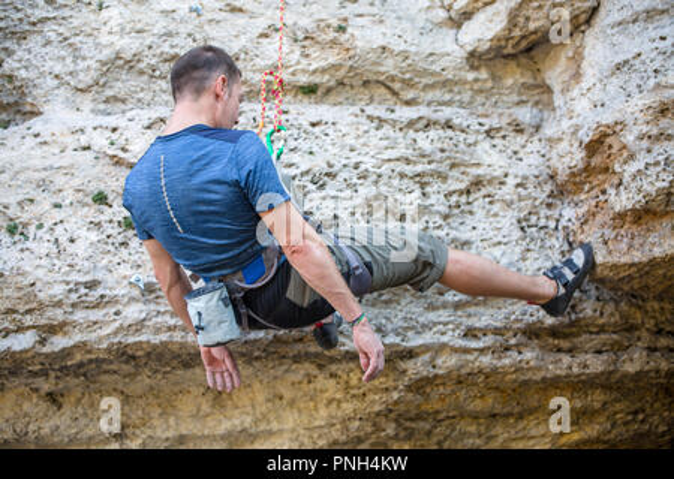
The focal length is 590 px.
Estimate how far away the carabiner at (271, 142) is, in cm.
271.6
